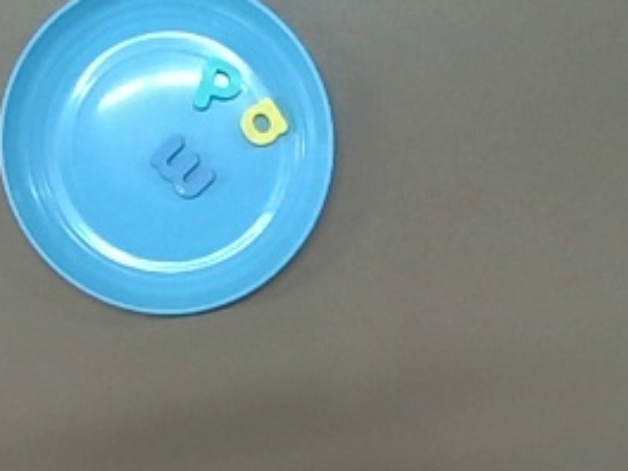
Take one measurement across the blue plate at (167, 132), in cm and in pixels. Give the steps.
Actual size ≈ 19.5 cm
Edge pixels: (1, 143), (331, 143)
Apparent size = 331 − 1 = 330 px
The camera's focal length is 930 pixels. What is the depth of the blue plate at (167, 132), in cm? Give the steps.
Depth = focal length × actual size / apparent size = 930 × 19.5 / 330 = 55.0 cm
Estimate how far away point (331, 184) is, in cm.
57.1
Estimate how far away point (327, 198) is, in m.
0.572
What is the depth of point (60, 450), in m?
0.606
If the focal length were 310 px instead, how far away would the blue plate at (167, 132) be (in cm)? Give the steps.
Depth = focal length × actual size / apparent size = 310 × 19.5 / 330 = 18.3 cm
